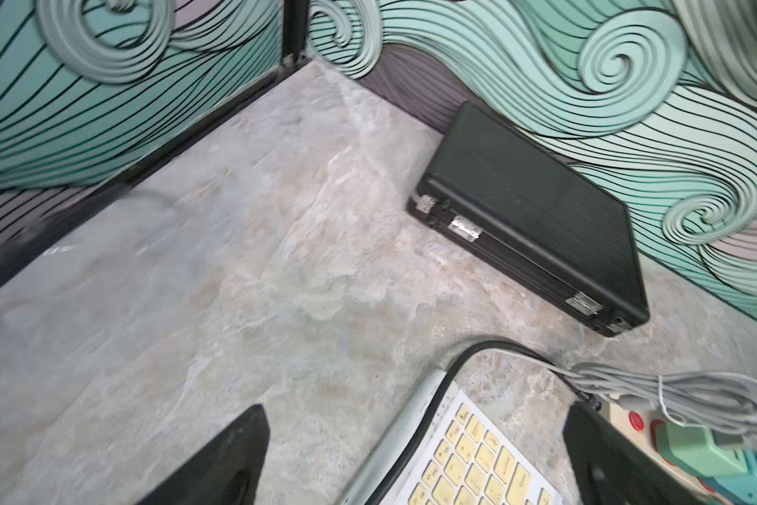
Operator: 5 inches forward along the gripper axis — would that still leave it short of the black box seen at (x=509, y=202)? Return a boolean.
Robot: True
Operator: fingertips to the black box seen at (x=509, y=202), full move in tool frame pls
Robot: Right by 4.2 inches / down by 1.4 inches / forward by 10.6 inches.
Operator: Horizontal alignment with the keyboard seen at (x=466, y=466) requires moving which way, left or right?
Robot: Right.
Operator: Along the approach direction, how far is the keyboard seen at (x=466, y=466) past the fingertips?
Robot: 3.1 inches.
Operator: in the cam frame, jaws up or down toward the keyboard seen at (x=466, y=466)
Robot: Down.
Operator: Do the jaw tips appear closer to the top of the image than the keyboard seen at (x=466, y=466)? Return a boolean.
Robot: True.
